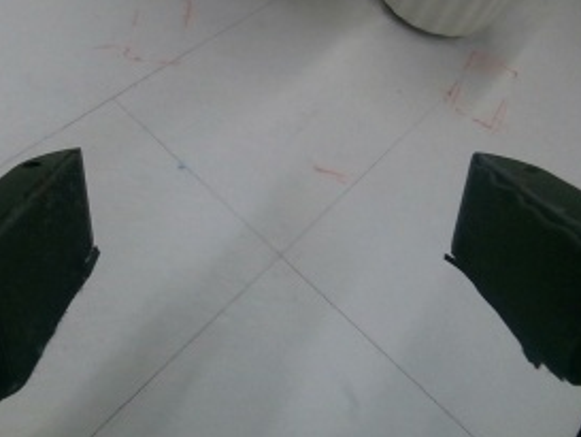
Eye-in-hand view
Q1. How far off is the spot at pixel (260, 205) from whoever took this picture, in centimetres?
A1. Roughly 17.1 centimetres

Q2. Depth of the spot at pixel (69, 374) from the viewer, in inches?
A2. Roughly 5.1 inches

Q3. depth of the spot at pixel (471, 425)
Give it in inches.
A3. Roughly 5.9 inches

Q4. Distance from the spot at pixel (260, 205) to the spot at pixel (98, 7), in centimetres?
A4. Roughly 12.1 centimetres

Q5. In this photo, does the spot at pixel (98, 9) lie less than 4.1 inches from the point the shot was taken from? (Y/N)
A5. N

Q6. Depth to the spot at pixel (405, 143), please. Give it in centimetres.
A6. Roughly 20.0 centimetres

